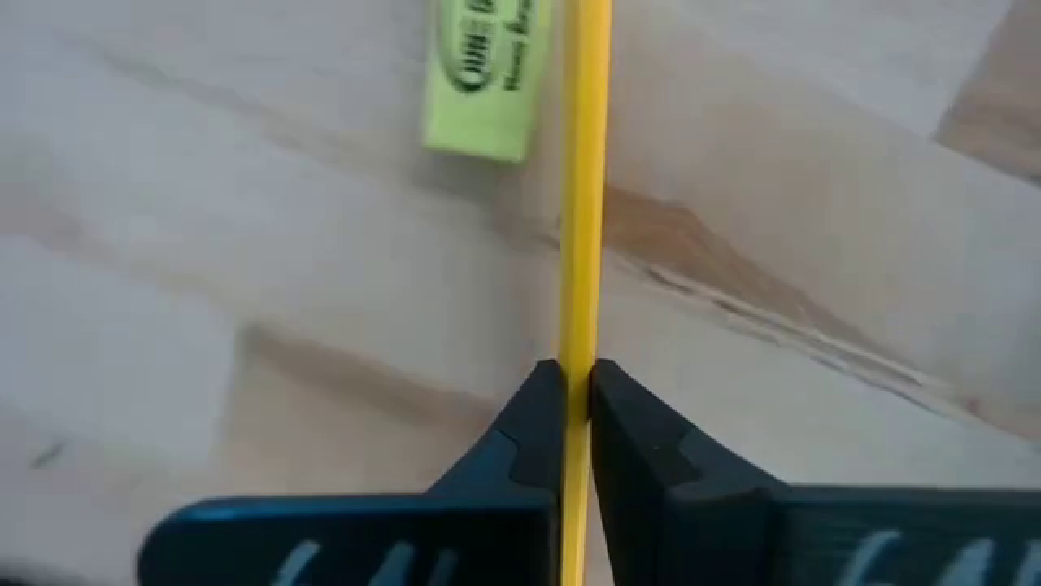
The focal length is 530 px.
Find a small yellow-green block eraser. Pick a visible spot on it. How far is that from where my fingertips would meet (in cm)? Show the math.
Where the fingertips would meet: pixel (582, 384), depth ~ 10.9 cm
Small yellow-green block eraser: pixel (485, 74), depth ~ 9.4 cm
Forward = object depth - fingertip depth = 9.4 - 10.9 = -1.5 cm
Right of the fingertips ~ -1.9 cm
Down from the fingertips ~ -5.8 cm
Straight-line distance = sqrt(forward**2 + right**2 + down**2) = sqrt((-1.5)**2 + (-1.9)**2 + (-5.8)**2) = 6.3 cm
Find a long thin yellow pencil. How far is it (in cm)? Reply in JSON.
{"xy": [581, 179], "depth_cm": 9.6}
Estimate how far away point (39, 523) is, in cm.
13.0
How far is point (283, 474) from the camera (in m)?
0.12
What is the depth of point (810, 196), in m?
0.10
